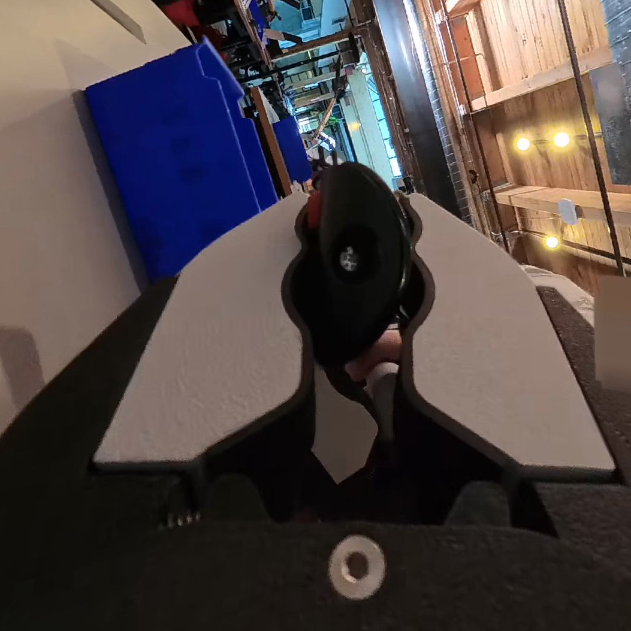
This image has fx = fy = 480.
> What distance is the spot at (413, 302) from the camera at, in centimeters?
Approximately 10.2 cm.
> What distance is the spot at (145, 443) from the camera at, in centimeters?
Approximately 7.1 cm.
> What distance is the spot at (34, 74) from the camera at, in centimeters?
Approximately 30.3 cm.
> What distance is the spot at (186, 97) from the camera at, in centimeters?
Approximately 35.8 cm.
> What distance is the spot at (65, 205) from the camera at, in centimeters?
Approximately 30.4 cm.
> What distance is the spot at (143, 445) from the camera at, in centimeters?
Approximately 7.1 cm.
